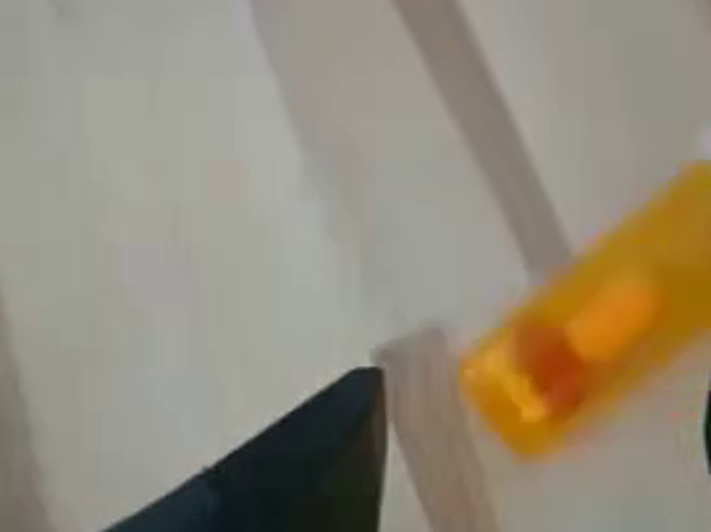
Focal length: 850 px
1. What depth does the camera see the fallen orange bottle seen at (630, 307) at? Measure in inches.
Roughly 5.6 inches.
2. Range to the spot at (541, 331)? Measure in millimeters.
Roughly 147 millimeters.
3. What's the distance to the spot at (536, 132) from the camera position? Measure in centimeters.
Roughly 16.5 centimeters.
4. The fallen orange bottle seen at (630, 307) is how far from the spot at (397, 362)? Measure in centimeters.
Roughly 4.6 centimeters.
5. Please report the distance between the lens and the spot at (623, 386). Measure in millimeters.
Roughly 144 millimeters.
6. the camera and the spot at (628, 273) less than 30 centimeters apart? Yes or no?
Yes.
